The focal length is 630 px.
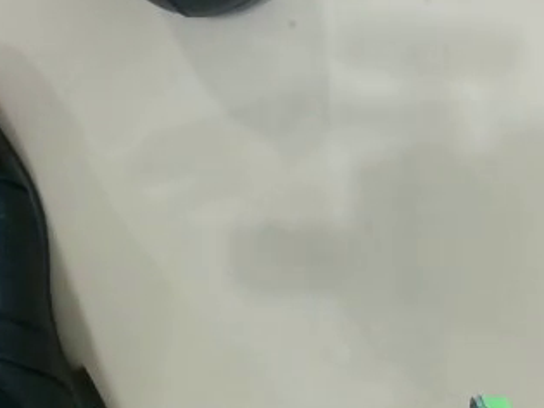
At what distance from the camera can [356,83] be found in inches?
11.99

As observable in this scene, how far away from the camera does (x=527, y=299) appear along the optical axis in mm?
305

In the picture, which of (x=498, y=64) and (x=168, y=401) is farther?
(x=168, y=401)

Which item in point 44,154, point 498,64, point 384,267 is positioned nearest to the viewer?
point 498,64

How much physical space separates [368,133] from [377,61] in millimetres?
36

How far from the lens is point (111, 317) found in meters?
0.353

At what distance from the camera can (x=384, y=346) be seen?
1.061 ft

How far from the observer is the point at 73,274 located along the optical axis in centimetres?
35.3

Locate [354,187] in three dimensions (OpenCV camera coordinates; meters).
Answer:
(0.041, -0.009, 0.313)

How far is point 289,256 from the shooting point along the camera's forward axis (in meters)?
0.326

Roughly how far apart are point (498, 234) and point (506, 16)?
0.358ft

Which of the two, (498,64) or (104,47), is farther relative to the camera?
(104,47)

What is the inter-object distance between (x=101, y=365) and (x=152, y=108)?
0.157m

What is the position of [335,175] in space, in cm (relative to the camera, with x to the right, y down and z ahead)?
(3.2, -1.5, 31.4)

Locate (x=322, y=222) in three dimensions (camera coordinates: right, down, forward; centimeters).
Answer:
(2.6, 0.9, 31.9)

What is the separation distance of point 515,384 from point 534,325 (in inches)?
1.38

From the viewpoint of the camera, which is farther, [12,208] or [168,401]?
[168,401]

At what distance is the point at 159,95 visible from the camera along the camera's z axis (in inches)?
12.80

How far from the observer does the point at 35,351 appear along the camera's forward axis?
0.993ft

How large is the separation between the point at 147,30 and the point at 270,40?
0.066 meters

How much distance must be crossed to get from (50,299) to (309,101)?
182 mm

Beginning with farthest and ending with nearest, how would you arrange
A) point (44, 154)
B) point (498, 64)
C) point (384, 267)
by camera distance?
point (44, 154) → point (384, 267) → point (498, 64)

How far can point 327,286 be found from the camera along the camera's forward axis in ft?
1.064
